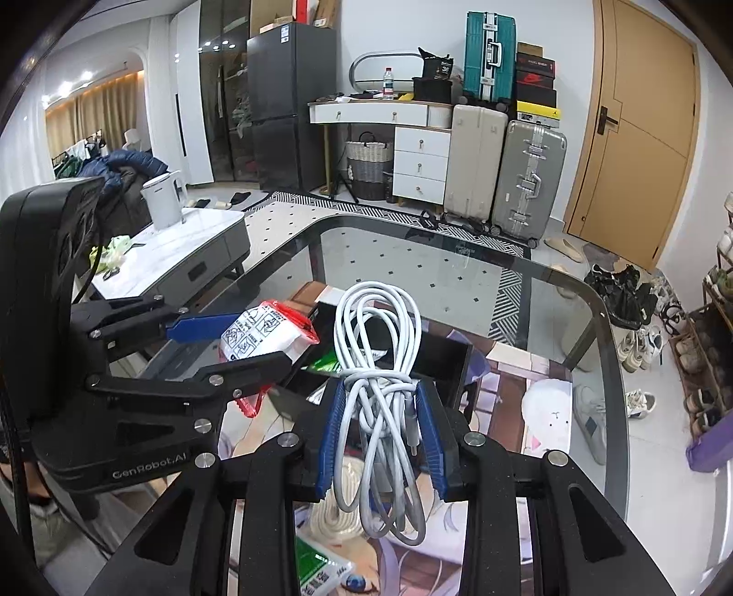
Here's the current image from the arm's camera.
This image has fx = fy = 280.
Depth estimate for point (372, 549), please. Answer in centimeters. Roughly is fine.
around 19 centimeters
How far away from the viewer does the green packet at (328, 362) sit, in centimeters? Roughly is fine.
around 29 centimeters
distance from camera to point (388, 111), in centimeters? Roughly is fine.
around 135 centimeters
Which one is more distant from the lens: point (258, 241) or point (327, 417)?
point (258, 241)
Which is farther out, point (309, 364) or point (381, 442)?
point (309, 364)
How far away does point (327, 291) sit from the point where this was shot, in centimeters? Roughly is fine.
around 45 centimeters
